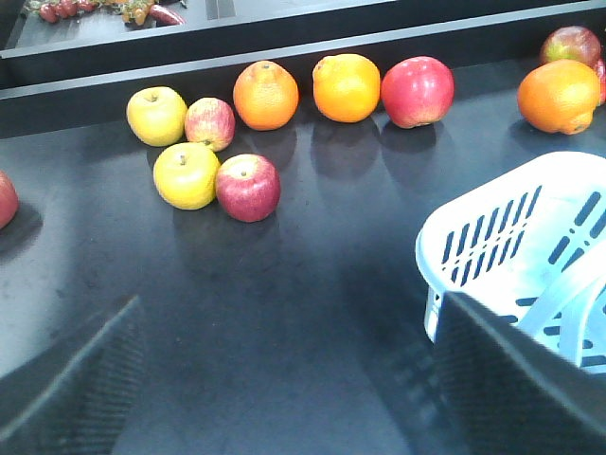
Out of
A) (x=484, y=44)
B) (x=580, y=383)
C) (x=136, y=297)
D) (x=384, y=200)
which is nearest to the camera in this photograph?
(x=580, y=383)

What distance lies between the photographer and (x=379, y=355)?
457mm

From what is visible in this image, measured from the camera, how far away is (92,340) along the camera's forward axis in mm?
94

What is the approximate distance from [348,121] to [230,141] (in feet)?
0.547

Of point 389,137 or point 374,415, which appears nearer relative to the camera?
point 374,415

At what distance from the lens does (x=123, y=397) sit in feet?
0.346

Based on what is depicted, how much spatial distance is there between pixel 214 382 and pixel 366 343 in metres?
0.151

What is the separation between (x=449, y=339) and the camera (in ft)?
0.359

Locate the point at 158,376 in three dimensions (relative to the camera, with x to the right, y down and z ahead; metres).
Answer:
(-0.125, 0.160, 0.459)

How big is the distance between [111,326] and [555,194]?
1.416 ft

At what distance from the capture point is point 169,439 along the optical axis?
0.423m

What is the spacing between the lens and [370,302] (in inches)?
19.42

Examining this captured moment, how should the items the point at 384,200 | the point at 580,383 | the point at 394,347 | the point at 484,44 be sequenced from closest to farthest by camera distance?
the point at 580,383
the point at 394,347
the point at 384,200
the point at 484,44

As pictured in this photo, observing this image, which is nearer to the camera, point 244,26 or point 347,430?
point 347,430

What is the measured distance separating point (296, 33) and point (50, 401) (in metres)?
0.766

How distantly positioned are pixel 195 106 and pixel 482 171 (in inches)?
15.02

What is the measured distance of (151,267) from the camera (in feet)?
1.780

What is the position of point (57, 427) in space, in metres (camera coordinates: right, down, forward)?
(-0.037, 0.035, 0.076)

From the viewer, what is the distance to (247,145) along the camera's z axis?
66.6 centimetres

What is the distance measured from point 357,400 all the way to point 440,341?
349 mm

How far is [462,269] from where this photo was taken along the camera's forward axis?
0.452 meters

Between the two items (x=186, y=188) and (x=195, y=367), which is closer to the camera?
(x=195, y=367)

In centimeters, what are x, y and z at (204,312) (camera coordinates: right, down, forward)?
(-9.0, 10.8, 50.0)
